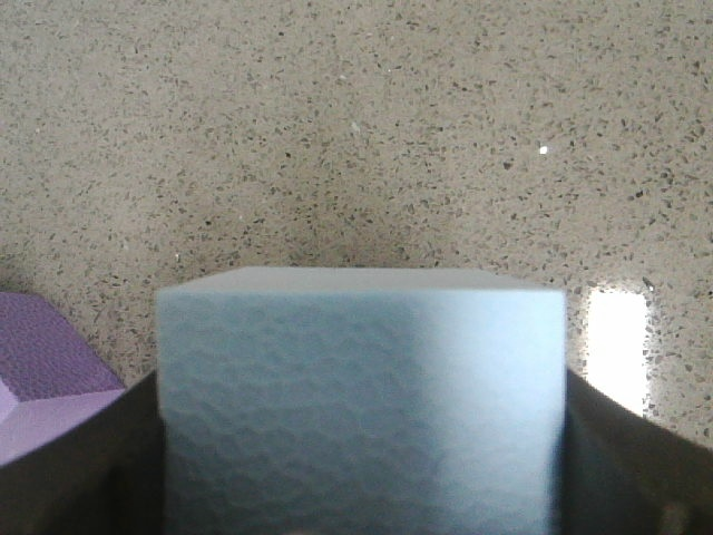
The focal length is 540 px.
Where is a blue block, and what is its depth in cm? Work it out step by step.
Position in the image: (374, 401)
Endpoints: (160, 401), (563, 401)
Size in pixels = 563 - 160 = 403 px
Real size ~ 6.0 cm
Distance from the camera = focal length * real size / size in pixels = 540 * 6.0 / 403 = 8.0 cm
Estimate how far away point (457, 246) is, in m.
0.22
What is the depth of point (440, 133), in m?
0.23
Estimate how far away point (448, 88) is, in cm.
23.4
